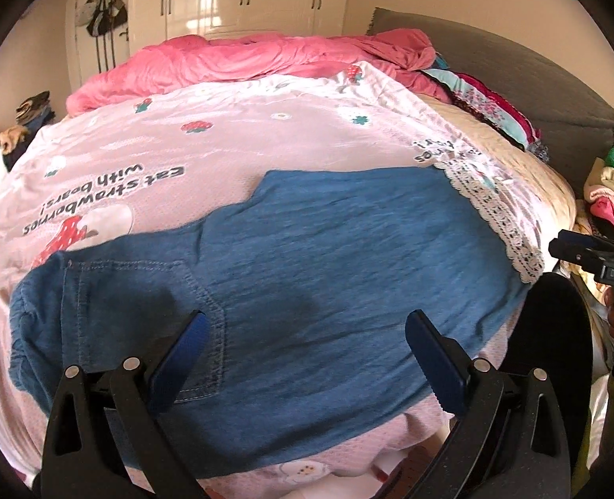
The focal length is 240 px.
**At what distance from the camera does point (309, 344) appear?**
13.9 centimeters.

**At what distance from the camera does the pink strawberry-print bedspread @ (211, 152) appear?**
29.0 centimeters.

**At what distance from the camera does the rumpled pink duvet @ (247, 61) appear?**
60.5 centimeters.

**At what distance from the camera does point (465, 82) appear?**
78.9 centimeters.

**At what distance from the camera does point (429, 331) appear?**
8.7 centimeters.

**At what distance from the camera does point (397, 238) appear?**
19.9 centimeters.

